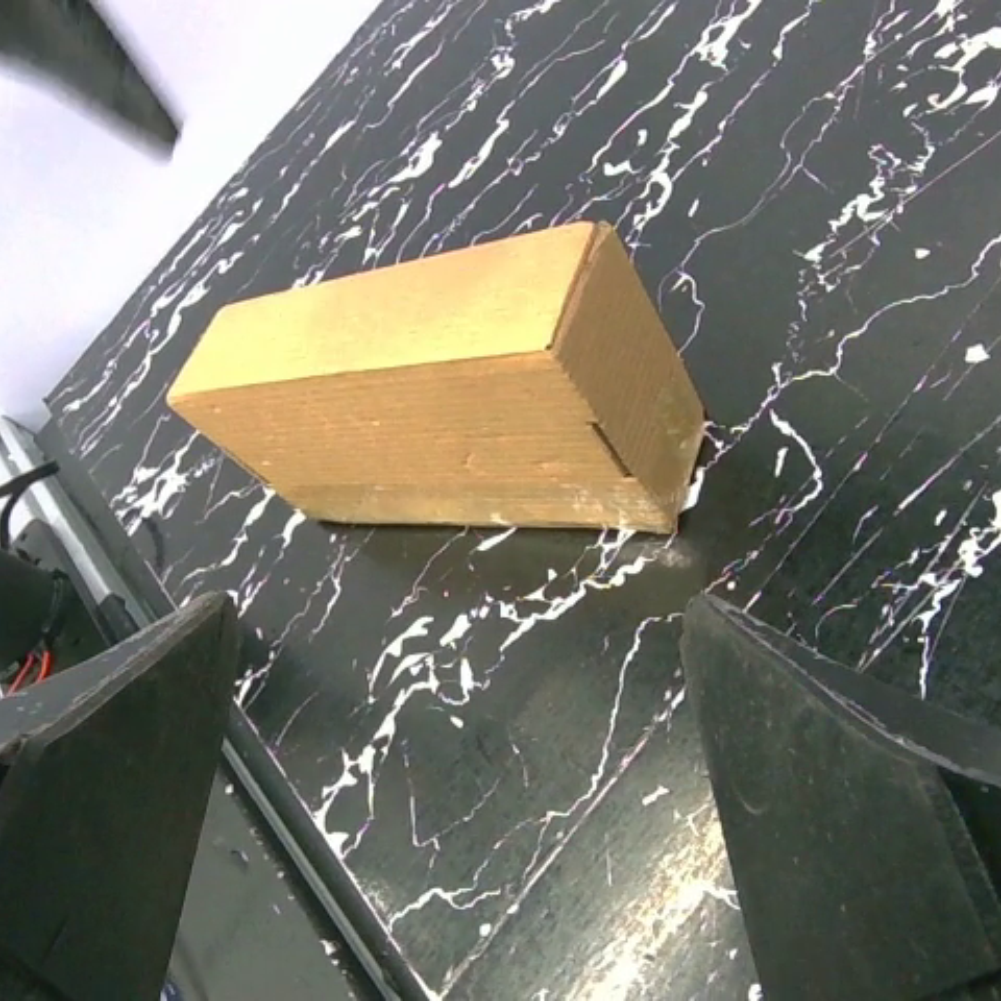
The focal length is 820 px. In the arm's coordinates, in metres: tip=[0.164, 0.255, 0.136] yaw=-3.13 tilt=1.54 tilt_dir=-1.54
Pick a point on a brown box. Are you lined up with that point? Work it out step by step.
Brown box: pixel (493, 384)
Going straight down, the gripper lands at: (703, 798)
Error right in the image ≈ -0.011 m
Error up in the image ≈ 0.097 m
Image right, in the arm's axes = (cos(yaw), sin(yaw)) = (cos(-3.13), sin(-3.13)) = (-1.000, -0.012)
Image up, in the arm's axes = (-sin(yaw), cos(yaw)) = (0.012, -1.000)
Move = error right · image right + error up · image up = -0.011 · (-1.000, -0.012) + 0.097 · (0.012, -1.000) = (0.012, -0.097) m
Target = tip + move = (0.164, 0.255) + (0.012, -0.097) = (0.176, 0.158) m
Length of the move = √(0.012² + (-0.097)²) = 0.098 m
Lined up (within 0.02 m)? 0.098 ≥ 0.02, so no
